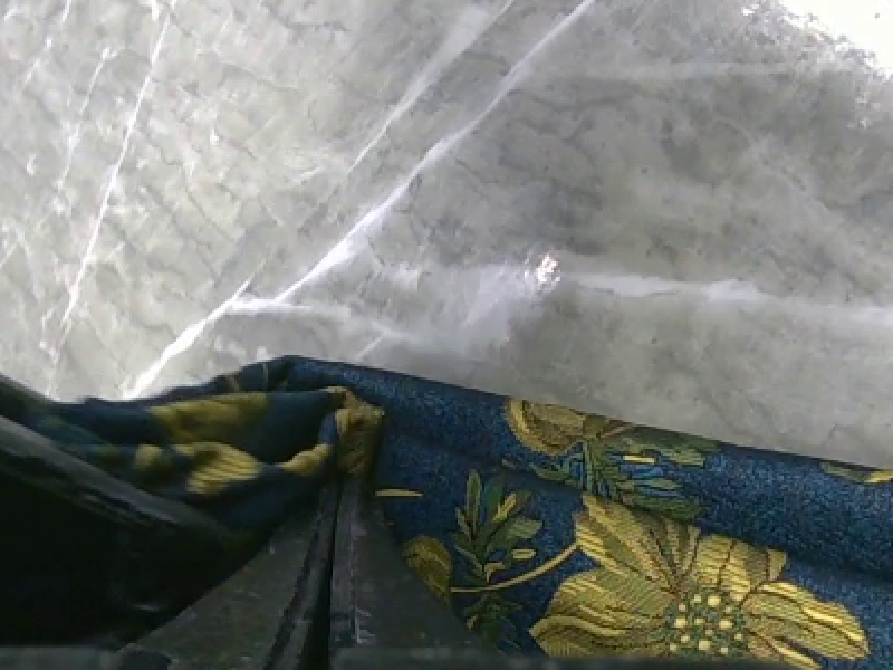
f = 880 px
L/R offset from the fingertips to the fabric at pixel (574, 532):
right 1.3 inches
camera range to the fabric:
4.7 inches
